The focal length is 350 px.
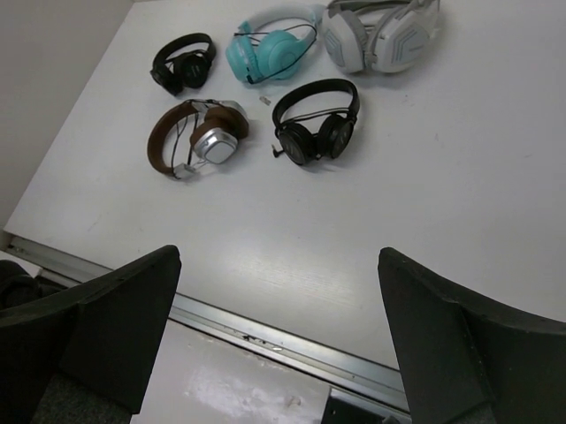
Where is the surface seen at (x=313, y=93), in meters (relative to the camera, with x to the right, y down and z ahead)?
(0.041, -0.212, 0.630)

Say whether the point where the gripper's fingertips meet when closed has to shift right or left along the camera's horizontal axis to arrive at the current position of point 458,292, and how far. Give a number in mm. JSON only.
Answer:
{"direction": "right", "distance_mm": 51}

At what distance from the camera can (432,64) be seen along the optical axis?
576mm

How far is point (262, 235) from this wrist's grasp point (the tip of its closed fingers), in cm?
41.3

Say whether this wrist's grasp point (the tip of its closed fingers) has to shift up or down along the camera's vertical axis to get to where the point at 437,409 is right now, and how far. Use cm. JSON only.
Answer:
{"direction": "down", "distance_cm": 3.3}

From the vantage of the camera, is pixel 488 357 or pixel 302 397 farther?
pixel 302 397

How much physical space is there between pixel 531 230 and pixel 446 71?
28.7 centimetres

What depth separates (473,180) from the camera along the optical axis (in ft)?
1.587

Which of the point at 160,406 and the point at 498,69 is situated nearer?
the point at 160,406

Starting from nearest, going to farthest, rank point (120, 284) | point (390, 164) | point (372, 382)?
point (120, 284) → point (372, 382) → point (390, 164)

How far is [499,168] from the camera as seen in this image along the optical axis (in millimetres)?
479

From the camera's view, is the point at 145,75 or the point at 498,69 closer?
the point at 498,69

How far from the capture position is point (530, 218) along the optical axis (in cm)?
44.3

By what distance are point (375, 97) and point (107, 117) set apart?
615 mm

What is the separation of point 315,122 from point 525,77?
327mm

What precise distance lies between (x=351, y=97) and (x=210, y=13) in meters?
0.469

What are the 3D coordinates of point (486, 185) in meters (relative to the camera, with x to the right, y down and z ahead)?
(0.271, -0.034, 0.476)

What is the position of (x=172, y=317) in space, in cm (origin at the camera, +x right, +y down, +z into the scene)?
(-19.2, 17.5, 55.8)

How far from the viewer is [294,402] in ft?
1.460

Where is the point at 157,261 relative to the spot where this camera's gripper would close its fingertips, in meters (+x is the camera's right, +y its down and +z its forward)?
(-0.042, 0.000, -0.023)

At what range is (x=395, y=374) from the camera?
0.426m

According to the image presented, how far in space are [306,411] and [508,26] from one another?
25.87 inches

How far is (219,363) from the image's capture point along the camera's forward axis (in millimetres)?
496

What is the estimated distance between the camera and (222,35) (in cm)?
78.3

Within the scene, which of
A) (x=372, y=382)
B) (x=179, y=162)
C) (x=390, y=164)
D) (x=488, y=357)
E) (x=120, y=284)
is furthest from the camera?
(x=179, y=162)

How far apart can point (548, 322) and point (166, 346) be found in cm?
55.5

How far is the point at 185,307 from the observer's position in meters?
0.556
